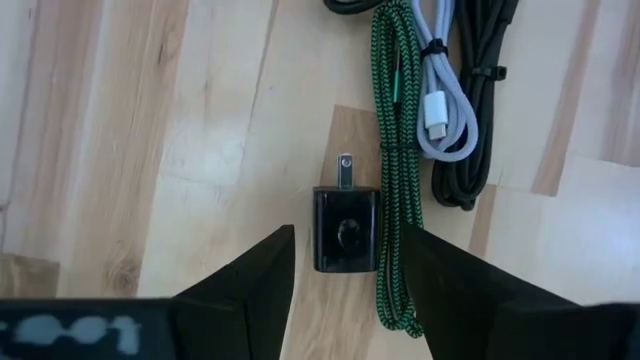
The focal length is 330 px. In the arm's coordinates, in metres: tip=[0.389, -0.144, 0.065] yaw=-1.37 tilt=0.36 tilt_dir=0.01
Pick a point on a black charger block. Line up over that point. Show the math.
Black charger block: at (346, 229)
Where the gripper would land: (338, 225)
Offset right in the picture ≈ 0.003 m
Offset up in the picture ≈ -0.002 m
Picture right, in the arm's axes = (cos(yaw), sin(yaw)) = (cos(-1.37), sin(-1.37)) = (0.199, -0.980)
Picture up, in the arm's axes = (-sin(yaw), cos(yaw)) = (0.980, 0.199)
Move = offset right · picture right + offset up · picture up = 0.003 · (0.199, -0.980) + (-0.002) · (0.980, 0.199) = (-0.001, -0.003) m
Goal = tip + move = (0.389, -0.144) + (-0.001, -0.003) = (0.388, -0.147) m
Length of the move = √((-0.001)² + (-0.003)²) = 0.003 m
Lined up before moving (within 0.02 m)? 0.003 < 0.02, so yes
